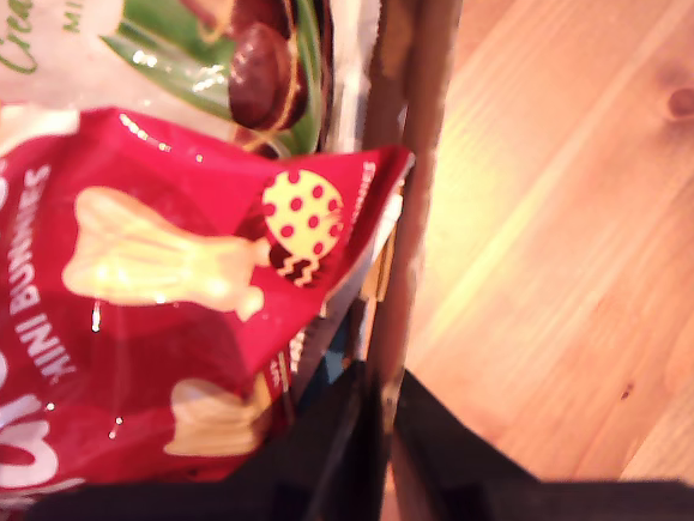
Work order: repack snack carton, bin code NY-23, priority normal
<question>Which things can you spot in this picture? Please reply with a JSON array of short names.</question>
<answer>["red snack bag", "clear and green package with dark round fruit pictured on it", "cardboard box edge", "dark gripper fingers", "wooden surface"]</answer>
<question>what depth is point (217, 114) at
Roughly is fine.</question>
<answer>The photo places point (217, 114) at a depth of 5 inches.</answer>
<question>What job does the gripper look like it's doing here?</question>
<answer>It seems to be reaching toward the edge of a box that holds packaged snacks, perhaps to grip it or take something out.</answer>
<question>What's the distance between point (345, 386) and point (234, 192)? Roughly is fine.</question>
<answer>Point (345, 386) and point (234, 192) sit about 2 inches from each other.</answer>
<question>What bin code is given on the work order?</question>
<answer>The bin code is NY-23.</answer>
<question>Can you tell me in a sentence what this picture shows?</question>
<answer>Dark gripper fingers are at the edge of what looks like a cardboard box holding a red bag of bunny-shaped snacks and another package, beside a light wooden surface.</answer>
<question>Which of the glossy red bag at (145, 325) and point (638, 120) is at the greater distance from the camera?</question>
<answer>Comparing point (638, 120) and the glossy red bag at (145, 325), the more distant object is point (638, 120).</answer>
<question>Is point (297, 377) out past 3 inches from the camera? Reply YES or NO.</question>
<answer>YES</answer>
